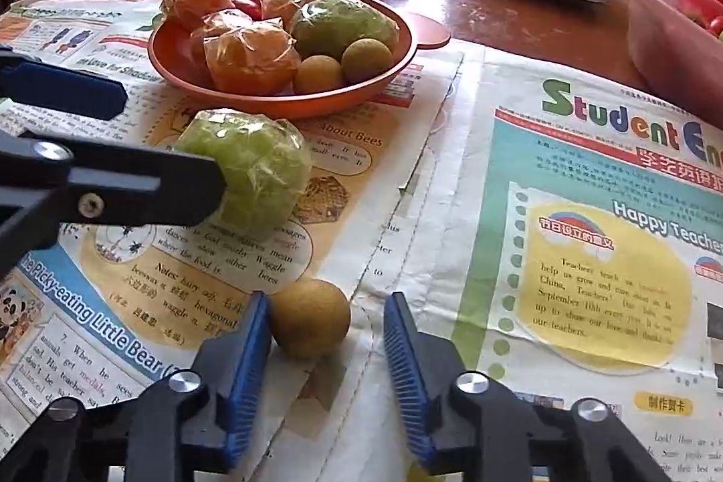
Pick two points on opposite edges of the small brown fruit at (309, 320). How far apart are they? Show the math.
True size ~ 2.4 cm
Opposite edges: (309, 277), (309, 359)
Size in the image = 359 - 277 = 82 px
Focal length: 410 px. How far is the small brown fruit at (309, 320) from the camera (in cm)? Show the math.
Depth = focal length * true size / size in the image = 410 * 2.4 / 82 = 12.0 cm
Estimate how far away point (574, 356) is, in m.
0.11
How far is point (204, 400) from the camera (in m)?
0.07
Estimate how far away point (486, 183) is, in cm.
16.5
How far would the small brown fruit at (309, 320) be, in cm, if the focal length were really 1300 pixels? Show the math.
Depth = focal length * true size / size in the image = 1300 * 2.4 / 82 = 38.0 cm
